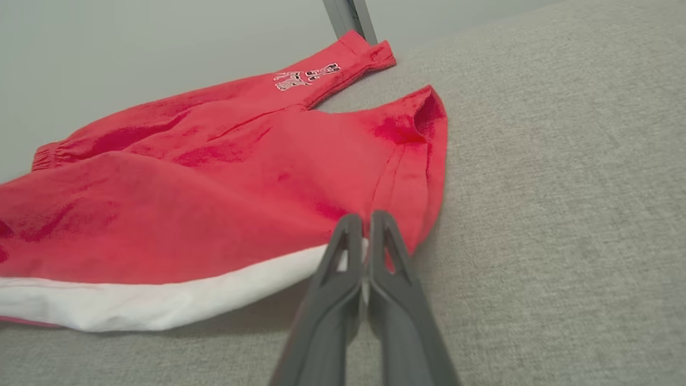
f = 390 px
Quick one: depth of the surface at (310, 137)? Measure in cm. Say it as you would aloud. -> Twenty centimetres
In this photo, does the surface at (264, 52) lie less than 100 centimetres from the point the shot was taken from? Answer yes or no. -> Yes
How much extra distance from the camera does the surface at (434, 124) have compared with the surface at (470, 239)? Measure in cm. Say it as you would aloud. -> Six centimetres
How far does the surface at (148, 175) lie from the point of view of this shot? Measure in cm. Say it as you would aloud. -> Twenty centimetres
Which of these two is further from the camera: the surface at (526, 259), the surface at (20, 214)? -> The surface at (20, 214)
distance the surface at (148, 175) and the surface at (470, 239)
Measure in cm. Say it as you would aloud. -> Sixteen centimetres
